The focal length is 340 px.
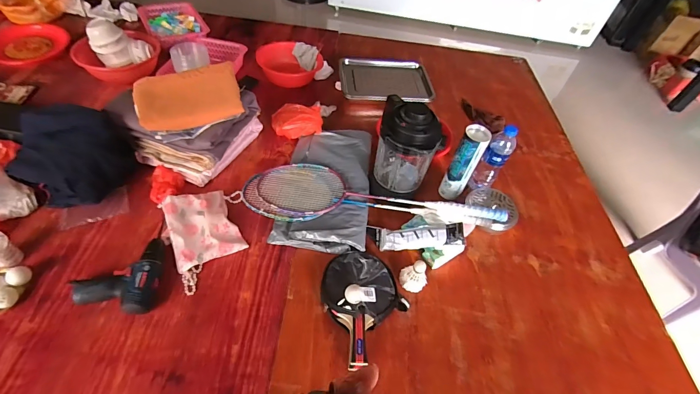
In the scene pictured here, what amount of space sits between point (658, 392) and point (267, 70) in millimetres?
1398

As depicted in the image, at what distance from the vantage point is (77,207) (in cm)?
85.6

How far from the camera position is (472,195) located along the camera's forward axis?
0.99 m

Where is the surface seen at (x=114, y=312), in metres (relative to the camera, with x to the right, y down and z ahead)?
(-0.486, 0.238, 0.702)

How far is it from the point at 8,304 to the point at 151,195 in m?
0.34

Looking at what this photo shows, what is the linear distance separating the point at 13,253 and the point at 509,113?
4.907ft

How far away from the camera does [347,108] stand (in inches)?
47.79

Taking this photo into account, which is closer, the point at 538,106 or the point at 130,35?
the point at 130,35

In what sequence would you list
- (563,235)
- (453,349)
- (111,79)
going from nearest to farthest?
1. (453,349)
2. (563,235)
3. (111,79)

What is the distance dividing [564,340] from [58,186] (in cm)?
123.8

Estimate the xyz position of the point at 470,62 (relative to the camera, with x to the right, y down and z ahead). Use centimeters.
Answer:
(53.4, -59.5, 151.2)

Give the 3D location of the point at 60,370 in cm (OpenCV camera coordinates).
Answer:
(-54.2, 32.4, 63.7)

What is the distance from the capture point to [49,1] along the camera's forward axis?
143.5 cm

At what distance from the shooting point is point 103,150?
84.7cm

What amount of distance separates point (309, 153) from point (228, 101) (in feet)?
0.88

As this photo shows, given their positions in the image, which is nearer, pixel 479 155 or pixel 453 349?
pixel 453 349

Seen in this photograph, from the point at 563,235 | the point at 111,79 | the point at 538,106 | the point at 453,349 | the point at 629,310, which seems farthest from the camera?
the point at 538,106

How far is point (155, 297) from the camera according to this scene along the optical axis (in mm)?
727

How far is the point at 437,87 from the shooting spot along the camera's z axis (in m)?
1.36

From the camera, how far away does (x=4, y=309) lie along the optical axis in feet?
2.25

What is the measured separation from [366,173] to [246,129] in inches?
15.08

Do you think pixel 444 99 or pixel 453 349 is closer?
pixel 453 349

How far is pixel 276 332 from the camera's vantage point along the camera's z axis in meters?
0.72
